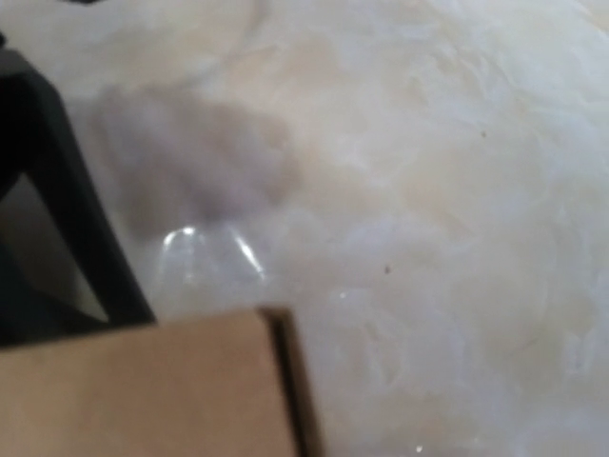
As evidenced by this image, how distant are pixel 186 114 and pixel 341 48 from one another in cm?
6.0

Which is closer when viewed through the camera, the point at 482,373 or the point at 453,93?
the point at 482,373

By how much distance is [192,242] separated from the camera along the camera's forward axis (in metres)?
0.144

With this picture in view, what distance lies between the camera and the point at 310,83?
0.535 feet

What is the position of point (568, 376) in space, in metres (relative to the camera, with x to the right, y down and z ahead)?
(0.087, 0.048, 0.142)

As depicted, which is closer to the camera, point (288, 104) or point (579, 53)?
point (288, 104)

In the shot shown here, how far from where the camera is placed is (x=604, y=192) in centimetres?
16.3

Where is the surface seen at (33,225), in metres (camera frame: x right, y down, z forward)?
(-0.083, -0.001, 0.140)

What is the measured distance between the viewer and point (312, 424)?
0.433ft

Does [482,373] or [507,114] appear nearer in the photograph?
[482,373]

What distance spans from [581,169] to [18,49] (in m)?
0.212

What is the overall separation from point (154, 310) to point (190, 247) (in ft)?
0.071

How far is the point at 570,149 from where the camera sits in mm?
166

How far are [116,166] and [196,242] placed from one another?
1.44 inches

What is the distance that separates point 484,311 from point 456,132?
62 mm

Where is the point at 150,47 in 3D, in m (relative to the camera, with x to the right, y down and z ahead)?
(-0.053, -0.064, 0.162)

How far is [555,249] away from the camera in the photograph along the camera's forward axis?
0.506ft

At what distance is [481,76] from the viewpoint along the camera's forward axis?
17.1 cm

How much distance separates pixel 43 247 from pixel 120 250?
3.7 cm

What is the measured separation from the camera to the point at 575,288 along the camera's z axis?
5.94 inches

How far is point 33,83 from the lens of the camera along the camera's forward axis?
0.344 ft
